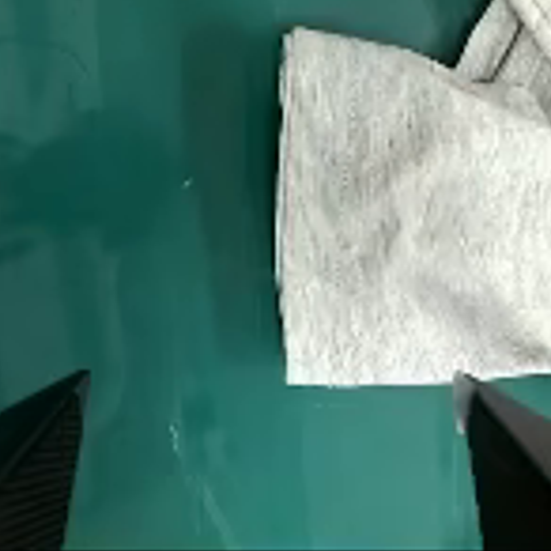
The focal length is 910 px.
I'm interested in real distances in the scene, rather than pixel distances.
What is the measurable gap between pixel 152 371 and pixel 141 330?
1.2 centimetres

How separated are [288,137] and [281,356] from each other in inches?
2.38

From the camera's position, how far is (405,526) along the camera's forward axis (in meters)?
0.276

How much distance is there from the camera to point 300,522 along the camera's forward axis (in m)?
0.262

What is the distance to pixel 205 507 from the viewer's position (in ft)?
0.834

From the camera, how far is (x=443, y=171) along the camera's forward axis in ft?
0.720

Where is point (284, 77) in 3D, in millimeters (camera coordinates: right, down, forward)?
(2, -48, 218)

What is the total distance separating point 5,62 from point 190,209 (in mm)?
55

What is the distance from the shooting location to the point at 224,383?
0.241m

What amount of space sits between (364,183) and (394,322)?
0.037m

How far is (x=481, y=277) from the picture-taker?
0.748 feet

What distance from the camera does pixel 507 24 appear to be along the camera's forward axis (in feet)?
0.762

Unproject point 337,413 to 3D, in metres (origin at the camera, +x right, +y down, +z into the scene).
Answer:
(0.017, 0.039, 0.256)

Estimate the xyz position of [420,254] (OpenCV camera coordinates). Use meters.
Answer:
(0.036, -0.005, 0.226)

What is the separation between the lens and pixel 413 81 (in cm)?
21.8

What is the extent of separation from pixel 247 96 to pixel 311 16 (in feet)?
0.082

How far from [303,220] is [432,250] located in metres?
0.033

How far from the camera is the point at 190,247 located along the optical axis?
22.7 centimetres
